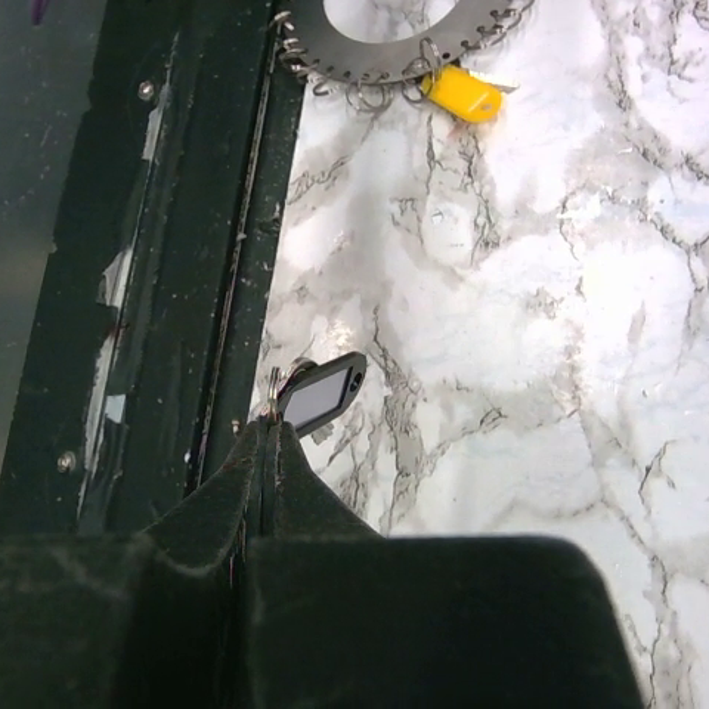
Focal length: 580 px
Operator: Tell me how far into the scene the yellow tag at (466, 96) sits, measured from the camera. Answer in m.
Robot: 0.300m
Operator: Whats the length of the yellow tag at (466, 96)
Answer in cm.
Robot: 4.3cm
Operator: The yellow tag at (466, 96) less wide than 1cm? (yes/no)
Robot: No
